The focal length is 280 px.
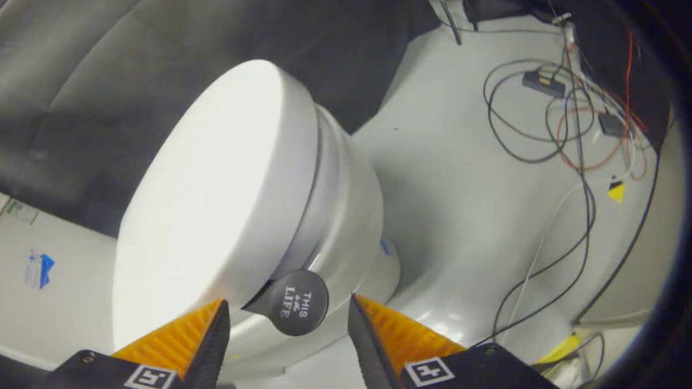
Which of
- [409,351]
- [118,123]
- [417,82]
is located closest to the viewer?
[409,351]

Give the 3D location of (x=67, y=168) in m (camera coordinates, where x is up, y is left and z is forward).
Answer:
(0.079, 0.647, 0.405)

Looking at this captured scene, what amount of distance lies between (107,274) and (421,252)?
1.875 feet

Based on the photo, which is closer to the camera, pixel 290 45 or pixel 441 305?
pixel 441 305

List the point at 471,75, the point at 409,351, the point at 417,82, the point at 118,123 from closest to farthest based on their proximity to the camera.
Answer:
1. the point at 409,351
2. the point at 118,123
3. the point at 471,75
4. the point at 417,82

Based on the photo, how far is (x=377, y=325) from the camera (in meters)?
0.109

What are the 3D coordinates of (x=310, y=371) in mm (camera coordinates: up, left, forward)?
(-401, 49, 441)

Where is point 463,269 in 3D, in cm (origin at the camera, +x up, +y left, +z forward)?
(-15.7, -22.8, 47.7)

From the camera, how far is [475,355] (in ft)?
0.241

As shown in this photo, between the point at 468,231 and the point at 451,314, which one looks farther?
the point at 468,231

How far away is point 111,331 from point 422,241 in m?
0.577

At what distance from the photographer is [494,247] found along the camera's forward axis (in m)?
0.467

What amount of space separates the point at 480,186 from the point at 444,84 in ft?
1.212

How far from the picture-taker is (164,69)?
412 mm

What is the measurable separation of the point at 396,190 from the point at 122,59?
2.226 feet

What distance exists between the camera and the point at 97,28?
0.859 feet

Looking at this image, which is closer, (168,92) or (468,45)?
(168,92)

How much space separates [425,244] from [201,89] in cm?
59.1

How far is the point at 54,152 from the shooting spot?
0.360 metres

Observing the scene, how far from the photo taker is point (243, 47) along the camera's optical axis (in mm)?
466

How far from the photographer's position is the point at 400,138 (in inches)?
27.51

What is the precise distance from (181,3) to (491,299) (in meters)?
0.845

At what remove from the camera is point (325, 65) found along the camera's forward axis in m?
0.593
